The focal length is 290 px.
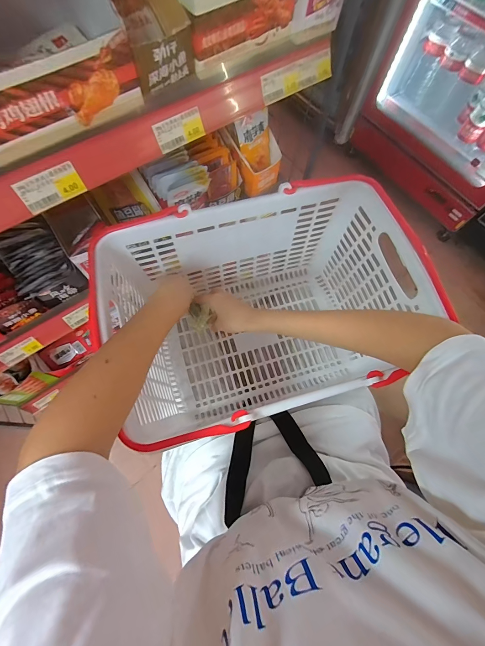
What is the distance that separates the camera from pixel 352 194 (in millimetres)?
472

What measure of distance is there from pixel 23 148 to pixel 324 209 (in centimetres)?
40.4

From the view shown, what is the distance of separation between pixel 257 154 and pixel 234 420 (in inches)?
18.93

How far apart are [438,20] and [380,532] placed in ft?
5.178

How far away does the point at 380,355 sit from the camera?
0.347 meters

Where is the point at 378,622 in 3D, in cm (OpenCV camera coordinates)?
(8.6, 18.8, 18.5)

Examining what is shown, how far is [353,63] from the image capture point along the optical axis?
117.3 cm

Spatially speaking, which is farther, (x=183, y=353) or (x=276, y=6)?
(x=183, y=353)

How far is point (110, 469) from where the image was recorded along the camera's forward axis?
25.3cm

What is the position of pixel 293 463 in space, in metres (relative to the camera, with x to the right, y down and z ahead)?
(0.078, 0.215, 0.450)

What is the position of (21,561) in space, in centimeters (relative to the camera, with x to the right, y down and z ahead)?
(-13.5, 14.6, 18.0)

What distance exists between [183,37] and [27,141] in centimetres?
18.9

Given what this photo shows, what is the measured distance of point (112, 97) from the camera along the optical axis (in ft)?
0.979

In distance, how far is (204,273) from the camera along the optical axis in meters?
0.553

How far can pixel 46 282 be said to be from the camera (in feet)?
1.371

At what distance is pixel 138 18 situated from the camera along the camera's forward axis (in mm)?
323

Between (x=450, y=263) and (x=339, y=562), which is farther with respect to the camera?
(x=450, y=263)

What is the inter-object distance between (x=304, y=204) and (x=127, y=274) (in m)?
0.302

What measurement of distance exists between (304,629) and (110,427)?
20.3 centimetres

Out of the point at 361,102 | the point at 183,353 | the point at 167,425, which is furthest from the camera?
the point at 361,102

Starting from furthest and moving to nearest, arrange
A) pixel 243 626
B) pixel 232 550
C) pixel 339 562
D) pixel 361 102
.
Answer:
pixel 361 102 > pixel 232 550 > pixel 339 562 > pixel 243 626

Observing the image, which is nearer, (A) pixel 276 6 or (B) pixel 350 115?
(A) pixel 276 6

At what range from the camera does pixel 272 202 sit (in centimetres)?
44.8
